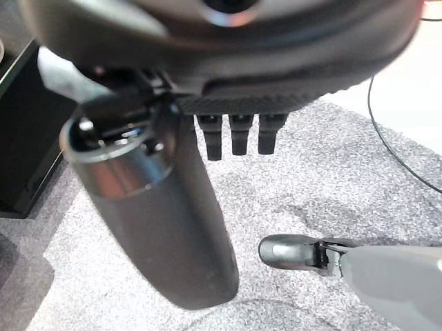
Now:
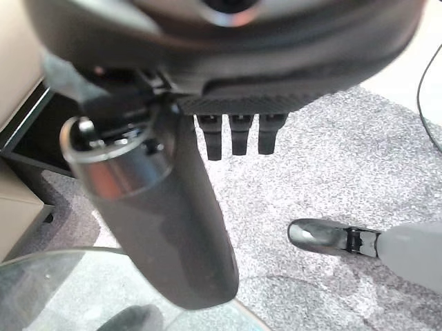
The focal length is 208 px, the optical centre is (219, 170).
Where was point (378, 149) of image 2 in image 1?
[336, 157]
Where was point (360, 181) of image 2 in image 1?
[322, 191]
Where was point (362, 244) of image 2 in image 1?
[328, 261]
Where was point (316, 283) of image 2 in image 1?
[291, 302]
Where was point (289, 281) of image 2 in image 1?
[264, 304]
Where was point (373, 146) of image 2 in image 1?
[331, 154]
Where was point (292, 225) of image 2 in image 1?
[262, 244]
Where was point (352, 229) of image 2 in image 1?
[320, 243]
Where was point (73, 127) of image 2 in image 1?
on the gripper
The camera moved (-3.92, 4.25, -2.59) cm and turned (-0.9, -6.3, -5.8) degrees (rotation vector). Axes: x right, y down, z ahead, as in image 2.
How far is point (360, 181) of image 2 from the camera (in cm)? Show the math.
Match in image 1: (322, 191)
Lens distortion: small
Without the rotation = (322, 191) rotated by (0.9, 6.3, 5.8) degrees = (349, 201)
Parallax in y = 201 − 181 = 20 px
Pixels from centre = 201 − 170 = 31 px
Depth = (focal length × move down − pixels from centre × move ahead) / parallax = (208 × 4.25 − 31 × (-2.59)) / 20 = (884 − (-80.29)) / 20 = 964.29 / 20 = 48.2 cm
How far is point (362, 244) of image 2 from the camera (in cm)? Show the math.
Match in image 1: (328, 261)
Lens distortion: small
Without the rotation = (328, 261) rotated by (0.9, 6.3, 5.8) degrees = (348, 275)
Parallax in y = 275 − 244 = 31 px
Pixels from centre = 275 − 170 = 105 px
Depth = (focal length × move down − pixels from centre × move ahead) / parallax = (208 × 4.25 − 105 × (-2.59)) / 31 = (884 − (-271.95)) / 31 = 1155.95 / 31 = 37.3 cm
